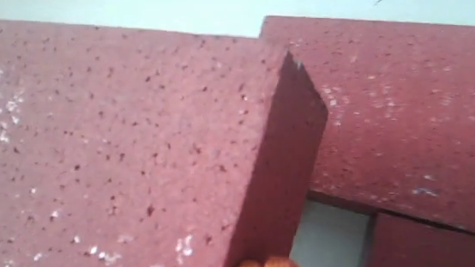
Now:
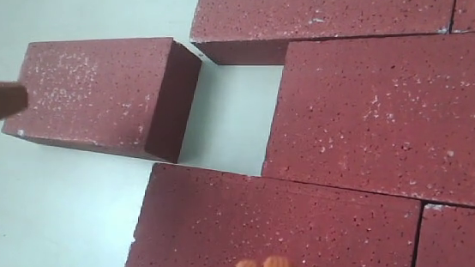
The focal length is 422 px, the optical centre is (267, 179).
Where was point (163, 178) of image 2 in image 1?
out of view
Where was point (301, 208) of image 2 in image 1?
out of view
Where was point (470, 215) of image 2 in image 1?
out of view
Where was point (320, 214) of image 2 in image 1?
out of view
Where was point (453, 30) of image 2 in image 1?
out of view
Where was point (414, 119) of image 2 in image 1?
out of view
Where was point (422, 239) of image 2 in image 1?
out of view
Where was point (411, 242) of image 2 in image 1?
out of view
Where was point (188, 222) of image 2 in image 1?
out of view
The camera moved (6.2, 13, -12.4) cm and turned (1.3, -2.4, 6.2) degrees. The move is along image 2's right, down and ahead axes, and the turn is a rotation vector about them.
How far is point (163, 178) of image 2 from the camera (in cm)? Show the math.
Same point in image 1: out of view, so can't triangulate
Depth by eye ≈ 38.9 cm
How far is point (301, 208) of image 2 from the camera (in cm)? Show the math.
Same point in image 1: out of view, so can't triangulate
Depth by eye ≈ 32.2 cm
